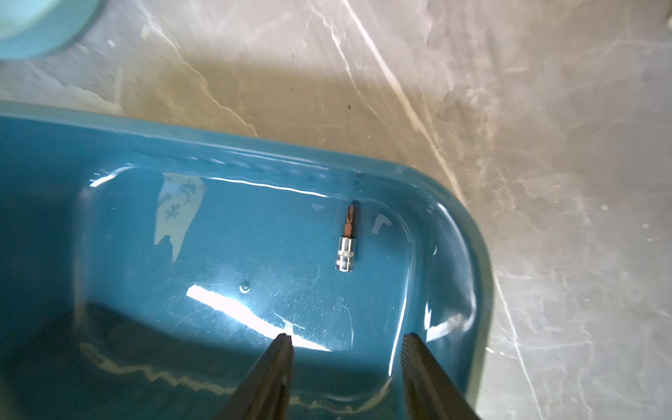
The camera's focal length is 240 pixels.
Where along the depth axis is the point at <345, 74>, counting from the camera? 15 centimeters
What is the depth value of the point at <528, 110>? 15 centimeters
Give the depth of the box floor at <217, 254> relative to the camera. 16 centimeters
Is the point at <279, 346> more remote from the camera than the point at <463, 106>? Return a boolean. false
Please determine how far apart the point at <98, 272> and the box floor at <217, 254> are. 8 centimeters
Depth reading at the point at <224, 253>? 16 centimeters
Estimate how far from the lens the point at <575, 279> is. 16 centimeters
